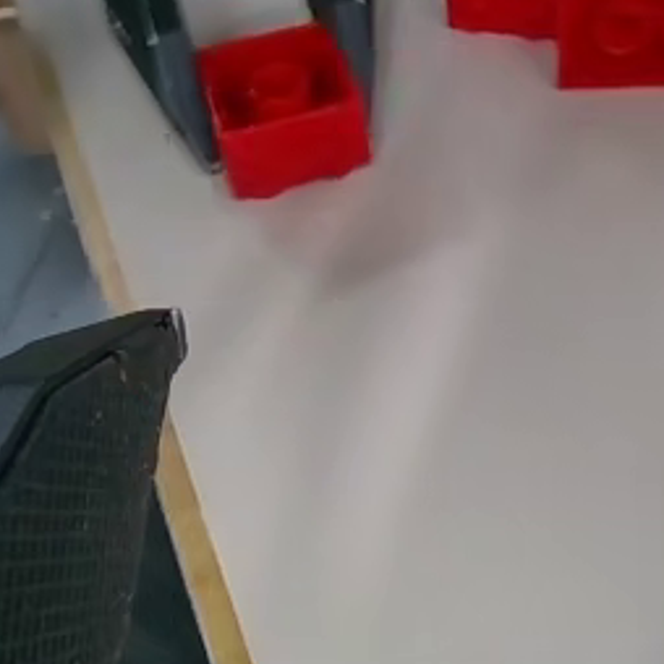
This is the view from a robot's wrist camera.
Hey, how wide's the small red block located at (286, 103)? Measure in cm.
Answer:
3.2 cm
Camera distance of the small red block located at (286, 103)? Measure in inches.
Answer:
8.7 in
